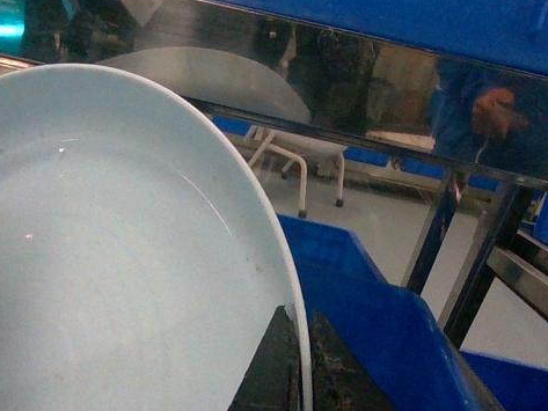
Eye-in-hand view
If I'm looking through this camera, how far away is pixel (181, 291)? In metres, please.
0.119 metres

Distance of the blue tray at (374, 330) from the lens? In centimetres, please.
61.0 centimetres

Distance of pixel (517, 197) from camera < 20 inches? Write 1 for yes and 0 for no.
0

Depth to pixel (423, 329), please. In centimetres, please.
52.5 centimetres

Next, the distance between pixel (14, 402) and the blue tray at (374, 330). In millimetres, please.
540 millimetres

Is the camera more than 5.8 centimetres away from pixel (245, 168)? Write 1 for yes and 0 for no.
1

